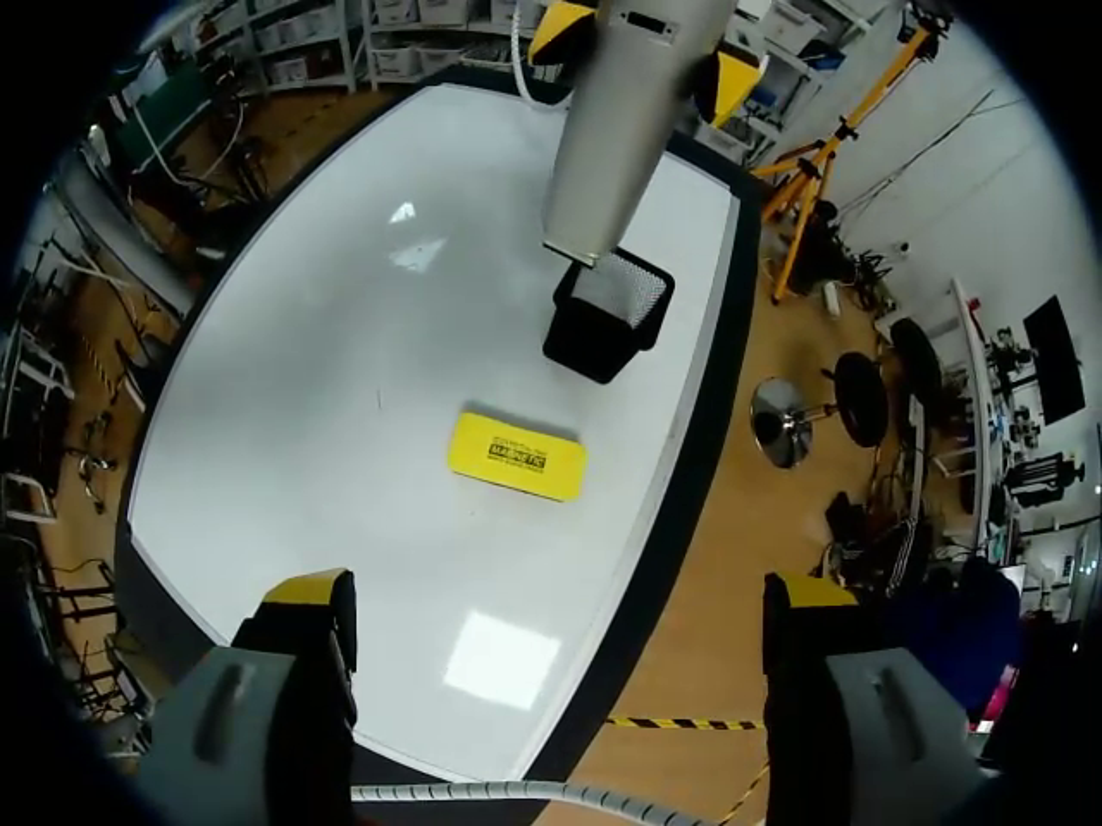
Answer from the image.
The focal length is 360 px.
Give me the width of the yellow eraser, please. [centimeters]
About 4.5 cm, judging by the image.
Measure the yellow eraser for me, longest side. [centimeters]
Estimated 10.7 cm.
